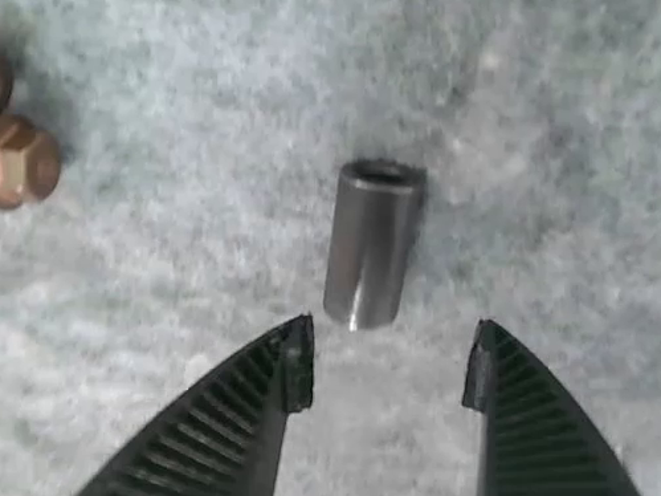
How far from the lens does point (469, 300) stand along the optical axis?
5.83 inches

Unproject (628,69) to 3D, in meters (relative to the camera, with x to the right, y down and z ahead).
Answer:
(0.062, -0.037, 0.120)

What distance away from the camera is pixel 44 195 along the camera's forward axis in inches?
5.44

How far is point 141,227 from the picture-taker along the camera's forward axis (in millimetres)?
149

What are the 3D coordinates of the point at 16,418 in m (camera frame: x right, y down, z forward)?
(-0.091, 0.050, 0.181)

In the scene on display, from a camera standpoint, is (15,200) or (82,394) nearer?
(15,200)

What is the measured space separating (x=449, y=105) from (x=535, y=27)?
0.075 feet

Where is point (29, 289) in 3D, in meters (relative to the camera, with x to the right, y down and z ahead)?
(-0.078, 0.011, 0.161)

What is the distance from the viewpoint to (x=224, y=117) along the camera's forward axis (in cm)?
13.5

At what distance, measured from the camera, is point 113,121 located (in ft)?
0.453

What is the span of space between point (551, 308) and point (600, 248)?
19mm

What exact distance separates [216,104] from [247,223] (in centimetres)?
2.9

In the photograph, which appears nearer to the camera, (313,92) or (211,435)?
(211,435)

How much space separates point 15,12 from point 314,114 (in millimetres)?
66

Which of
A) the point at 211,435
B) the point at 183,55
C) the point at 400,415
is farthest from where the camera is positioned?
the point at 400,415

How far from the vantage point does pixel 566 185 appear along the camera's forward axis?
5.21 inches

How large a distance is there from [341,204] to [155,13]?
0.181 ft

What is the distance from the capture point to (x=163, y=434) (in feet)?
0.316

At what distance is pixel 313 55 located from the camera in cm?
12.6

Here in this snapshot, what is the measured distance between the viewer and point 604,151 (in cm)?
12.8

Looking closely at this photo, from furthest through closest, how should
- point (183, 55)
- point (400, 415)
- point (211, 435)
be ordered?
point (400, 415), point (183, 55), point (211, 435)

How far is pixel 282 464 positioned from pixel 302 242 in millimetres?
73

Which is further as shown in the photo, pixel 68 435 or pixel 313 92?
pixel 68 435
